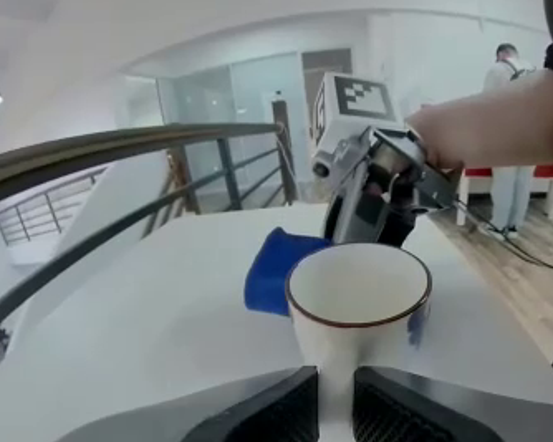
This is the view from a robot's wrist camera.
Which sits closer to the camera, the spot at (126, 197) or the spot at (274, 285), in this frame? Answer: The spot at (274, 285).
whether the spot at (123, 207) is farther from the viewer than the spot at (128, 297)
Reply YES or NO. Answer: YES.
How much distance separates the camera from the spot at (275, 110)? A rough figure will do. Answer: 2.9 m.
